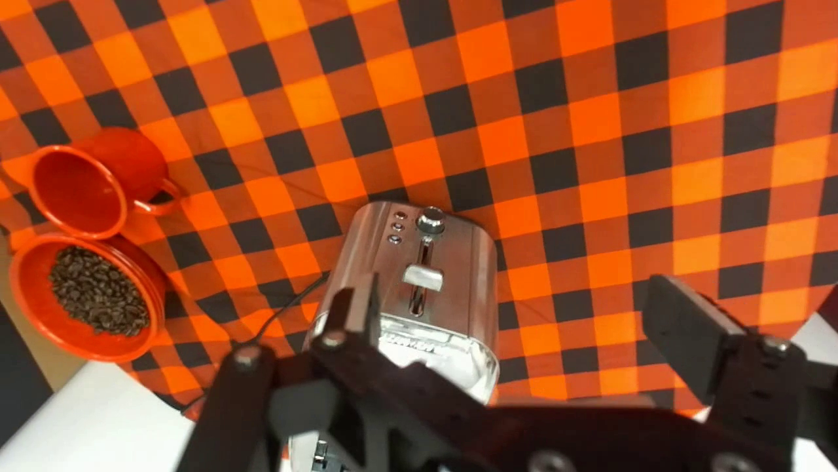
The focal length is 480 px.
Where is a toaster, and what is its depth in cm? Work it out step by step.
Pixel: (429, 253)
Endpoints: (336, 265), (496, 317)
Size in the image = sqrt((496 - 336)**2 + (317 - 265)**2) = 168 px
Real size ~ 13.5 cm
Distance from the camera = focal length * real size / size in the image = 480 * 13.5 / 168 = 38.6 cm
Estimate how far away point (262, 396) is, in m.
0.096
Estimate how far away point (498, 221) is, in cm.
47.2
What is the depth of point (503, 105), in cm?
41.7
